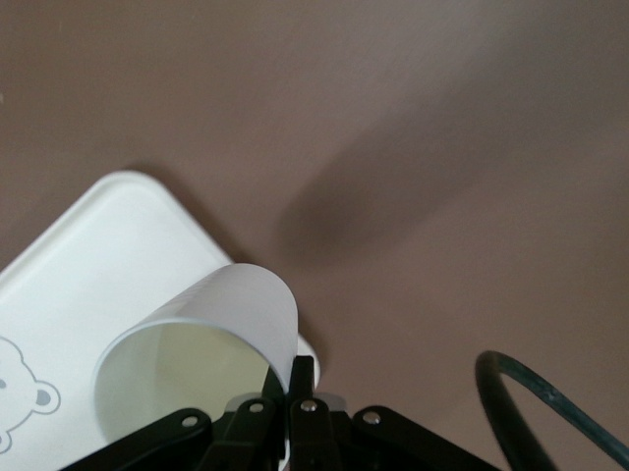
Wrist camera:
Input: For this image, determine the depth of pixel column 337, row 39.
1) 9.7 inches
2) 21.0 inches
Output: 1
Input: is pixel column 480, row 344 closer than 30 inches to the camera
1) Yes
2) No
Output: 1
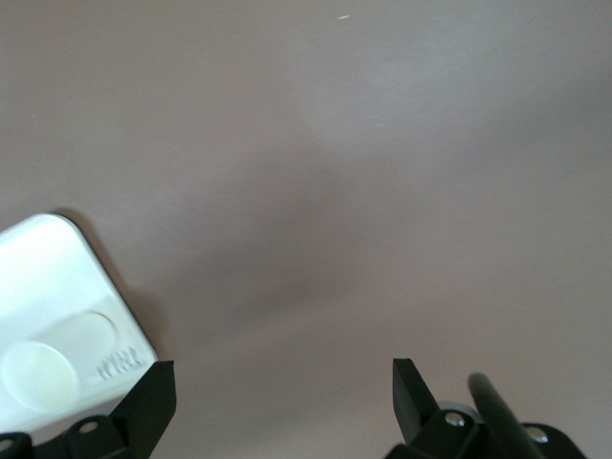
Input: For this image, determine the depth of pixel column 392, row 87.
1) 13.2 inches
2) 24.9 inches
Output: 1
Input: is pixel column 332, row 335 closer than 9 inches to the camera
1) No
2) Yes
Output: 1
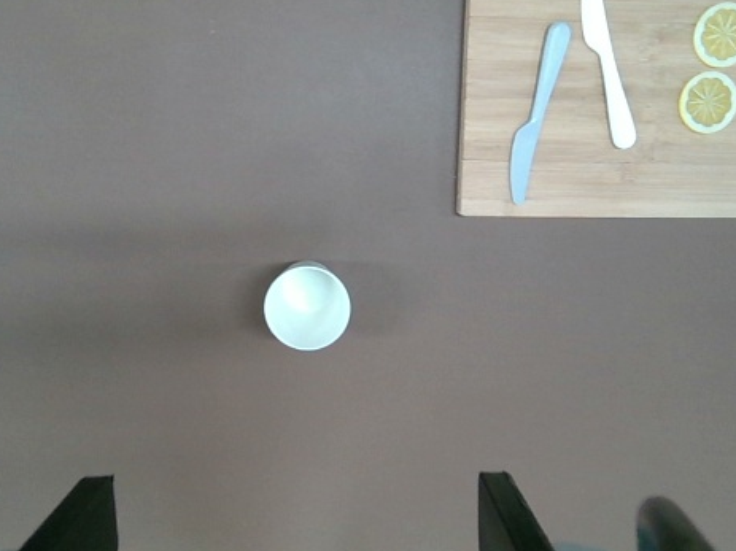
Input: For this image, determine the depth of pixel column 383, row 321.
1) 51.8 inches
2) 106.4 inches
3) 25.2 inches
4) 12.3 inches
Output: 3
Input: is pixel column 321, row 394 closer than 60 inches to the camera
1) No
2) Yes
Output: 2
